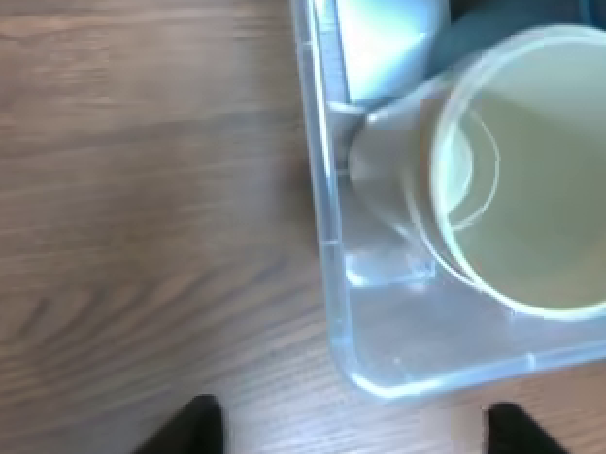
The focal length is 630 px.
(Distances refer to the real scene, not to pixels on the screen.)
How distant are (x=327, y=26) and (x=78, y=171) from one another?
0.554ft

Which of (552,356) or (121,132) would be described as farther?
(121,132)

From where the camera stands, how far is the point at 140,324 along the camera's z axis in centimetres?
39.2

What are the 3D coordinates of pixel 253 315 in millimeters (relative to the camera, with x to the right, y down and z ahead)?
(-30, 55, 399)

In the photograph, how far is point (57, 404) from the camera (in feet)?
1.29

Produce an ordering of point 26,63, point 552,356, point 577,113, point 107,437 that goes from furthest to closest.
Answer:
point 107,437, point 26,63, point 552,356, point 577,113

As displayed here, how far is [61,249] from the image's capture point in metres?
0.38

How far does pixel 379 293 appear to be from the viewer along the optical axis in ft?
1.33

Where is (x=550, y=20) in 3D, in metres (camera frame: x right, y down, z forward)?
(0.091, -0.076, 0.221)

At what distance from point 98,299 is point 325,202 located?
18.8 cm

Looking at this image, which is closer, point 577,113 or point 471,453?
point 577,113

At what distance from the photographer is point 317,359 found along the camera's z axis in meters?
0.41

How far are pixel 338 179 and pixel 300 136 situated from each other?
3.5 cm

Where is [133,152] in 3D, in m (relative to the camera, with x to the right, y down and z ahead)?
(-0.098, -0.044, 0.378)

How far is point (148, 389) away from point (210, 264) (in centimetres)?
8.5

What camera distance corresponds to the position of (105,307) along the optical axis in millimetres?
389

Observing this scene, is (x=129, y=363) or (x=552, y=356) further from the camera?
(x=129, y=363)

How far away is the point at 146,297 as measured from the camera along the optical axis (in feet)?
1.28

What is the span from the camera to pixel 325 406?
41.3 cm

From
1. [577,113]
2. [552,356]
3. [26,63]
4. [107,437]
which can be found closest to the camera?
[577,113]

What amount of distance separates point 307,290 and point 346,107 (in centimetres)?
11.6

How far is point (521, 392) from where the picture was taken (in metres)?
0.43

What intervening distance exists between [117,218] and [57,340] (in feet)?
0.27
